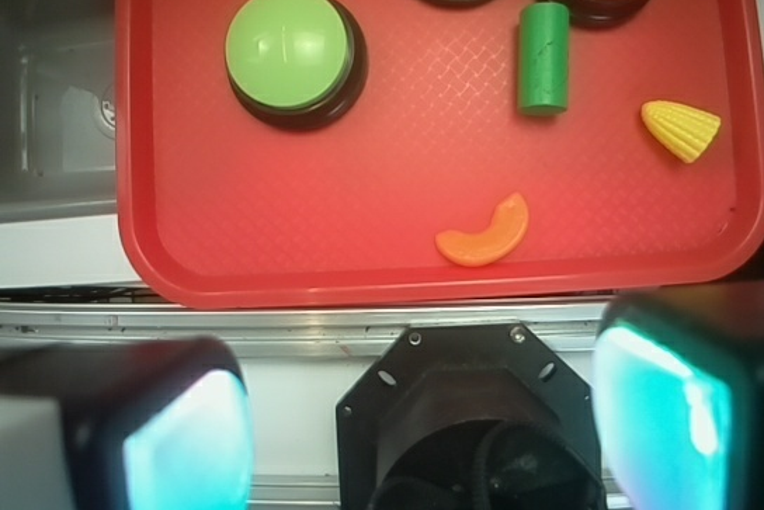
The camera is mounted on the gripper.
> Locate a red tray with one point.
(x=395, y=153)
> What is the maximum extent of the yellow toy corn cob? Give it in cm.
It's 4.5 cm long.
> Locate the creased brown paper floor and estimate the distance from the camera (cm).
I can't tell, because I don't see any creased brown paper floor.
